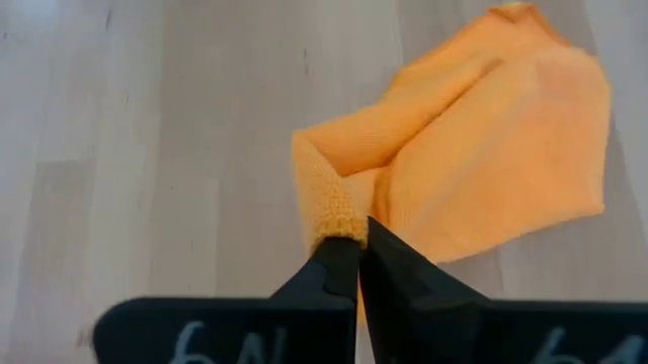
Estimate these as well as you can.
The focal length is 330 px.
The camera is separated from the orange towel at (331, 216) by 9.9 centimeters.
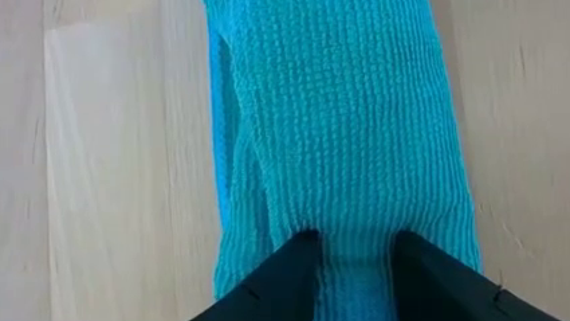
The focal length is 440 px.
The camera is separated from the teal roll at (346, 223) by 10.2 centimeters.
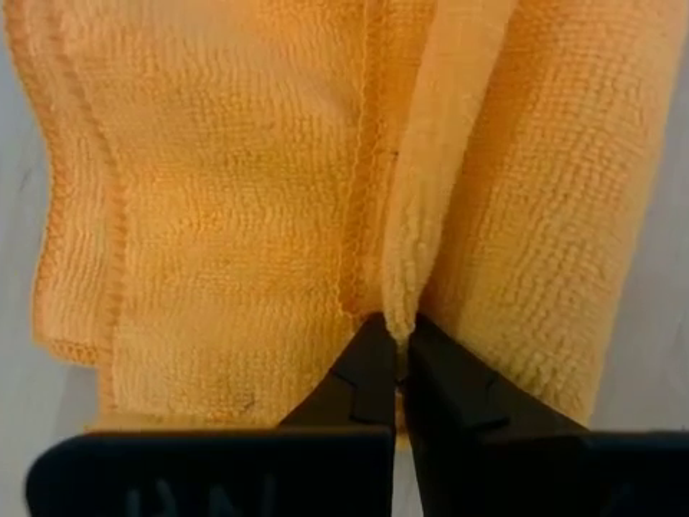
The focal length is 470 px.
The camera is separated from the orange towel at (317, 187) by 10.4 centimeters.
